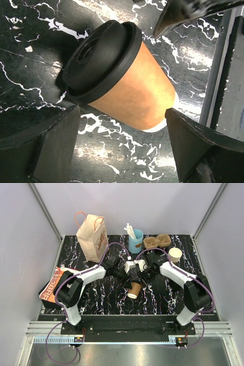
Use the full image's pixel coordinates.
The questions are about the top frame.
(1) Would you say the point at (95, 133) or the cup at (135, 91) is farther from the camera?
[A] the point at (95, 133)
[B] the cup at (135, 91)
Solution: A
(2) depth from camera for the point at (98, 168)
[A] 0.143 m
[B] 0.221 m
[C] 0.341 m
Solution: B
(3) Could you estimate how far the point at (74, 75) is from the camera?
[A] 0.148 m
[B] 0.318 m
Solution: A
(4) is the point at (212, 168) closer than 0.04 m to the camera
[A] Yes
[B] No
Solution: B
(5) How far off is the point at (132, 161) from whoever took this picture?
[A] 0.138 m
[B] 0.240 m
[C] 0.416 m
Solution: B
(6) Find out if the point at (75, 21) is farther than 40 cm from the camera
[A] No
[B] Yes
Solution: A
